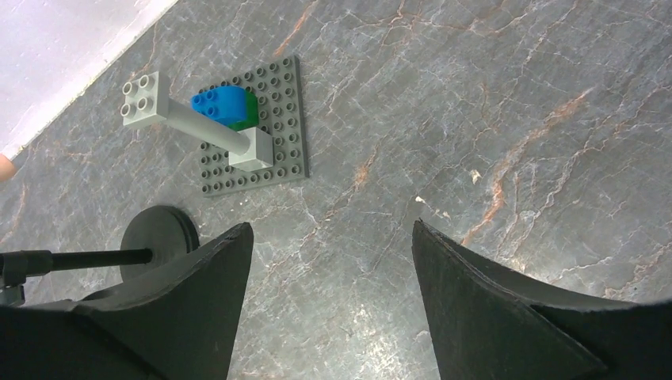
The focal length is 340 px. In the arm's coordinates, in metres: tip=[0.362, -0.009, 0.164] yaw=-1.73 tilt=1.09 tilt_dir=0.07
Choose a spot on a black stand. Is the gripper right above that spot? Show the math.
Black stand: pixel (159, 239)
Going straight down, the gripper lands at: (408, 237)
Error right in the picture ≈ -0.271 m
Error up in the picture ≈ 0.001 m
Picture right, in the arm's axes = (cos(yaw), sin(yaw)) = (cos(-1.73), sin(-1.73)) = (-0.159, -0.987)
Picture up, in the arm's axes = (-sin(yaw), cos(yaw)) = (0.987, -0.159)
Move = error right * picture right + error up * picture up = -0.271 * (-0.159, -0.987) + 0.001 * (0.987, -0.159) = (0.044, 0.267) m
Goal = tip + move = (0.362, -0.009) + (0.044, 0.267) = (0.406, 0.258) m
Distance to move = sqrt(0.044^2 + 0.267^2) = 0.271 m
Lined up (within 0.02 m)? 0.271 >= 0.02, so no
